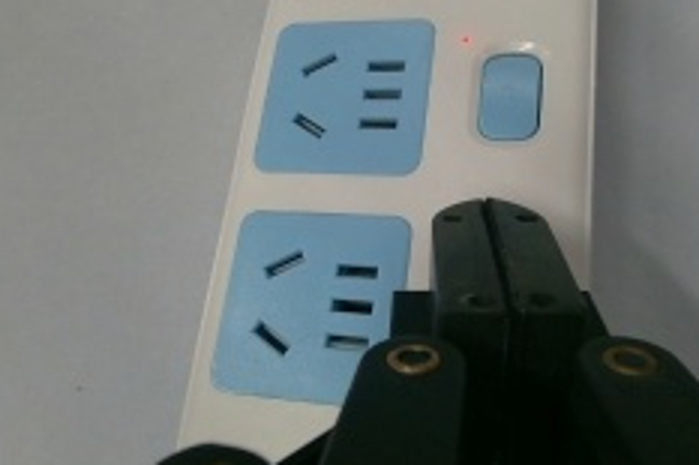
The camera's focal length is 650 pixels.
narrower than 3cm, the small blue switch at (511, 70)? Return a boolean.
true
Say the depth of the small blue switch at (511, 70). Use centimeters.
12.3cm
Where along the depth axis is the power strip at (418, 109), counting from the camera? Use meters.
0.124m
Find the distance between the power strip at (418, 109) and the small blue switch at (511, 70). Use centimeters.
1.9cm
